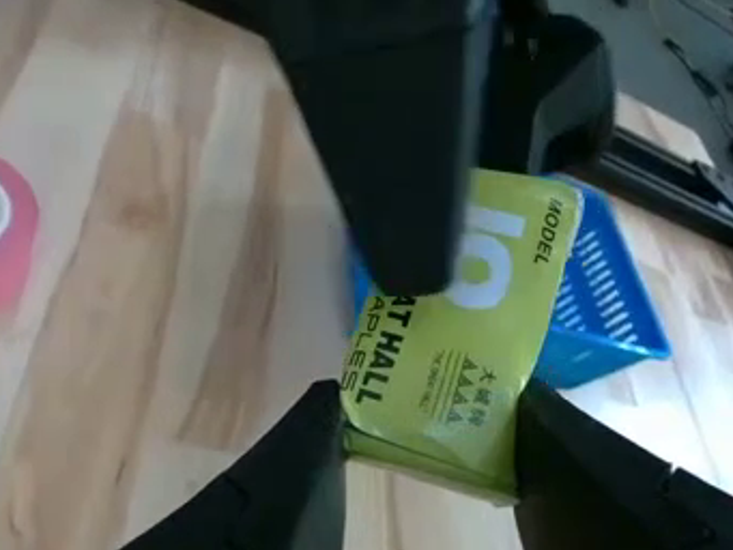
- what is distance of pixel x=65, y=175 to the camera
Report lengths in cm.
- About 29.6 centimetres.
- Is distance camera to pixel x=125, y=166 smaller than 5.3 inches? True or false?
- False.
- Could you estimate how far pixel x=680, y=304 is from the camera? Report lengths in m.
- Estimated at 0.484 metres.
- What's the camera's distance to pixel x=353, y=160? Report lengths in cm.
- The depth is 9.4 centimetres.
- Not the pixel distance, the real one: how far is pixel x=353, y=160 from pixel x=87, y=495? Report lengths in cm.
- Best guess: 17.5 centimetres.
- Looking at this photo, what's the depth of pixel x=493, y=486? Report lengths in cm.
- The depth is 9.9 centimetres.
